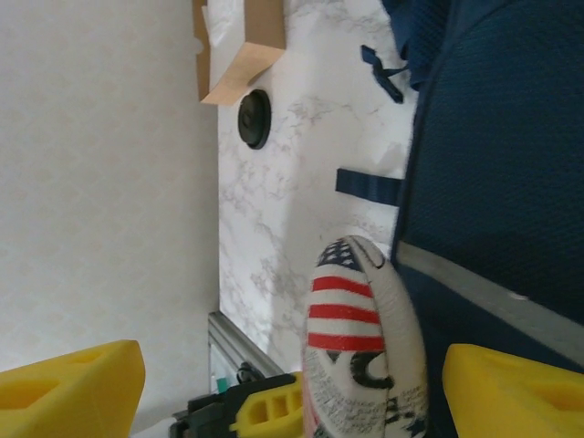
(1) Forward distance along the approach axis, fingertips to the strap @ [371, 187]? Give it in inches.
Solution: I'd say 9.8 inches.
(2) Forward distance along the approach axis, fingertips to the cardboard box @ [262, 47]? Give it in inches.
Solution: I'd say 17.1 inches.
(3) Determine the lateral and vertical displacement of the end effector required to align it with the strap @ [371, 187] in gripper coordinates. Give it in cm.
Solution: Aligning the claw with the strap @ [371, 187] in gripper coordinates takes 7.1 centimetres to the right and 3.9 centimetres down.
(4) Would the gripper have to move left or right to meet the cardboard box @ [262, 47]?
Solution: That's left.
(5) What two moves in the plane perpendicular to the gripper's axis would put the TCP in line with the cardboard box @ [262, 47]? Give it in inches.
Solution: It's 1.7 inches to the left and 3.3 inches up in the gripper's frame.
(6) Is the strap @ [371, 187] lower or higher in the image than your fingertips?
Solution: In the image, the strap @ [371, 187] appears higher than the fingertips.
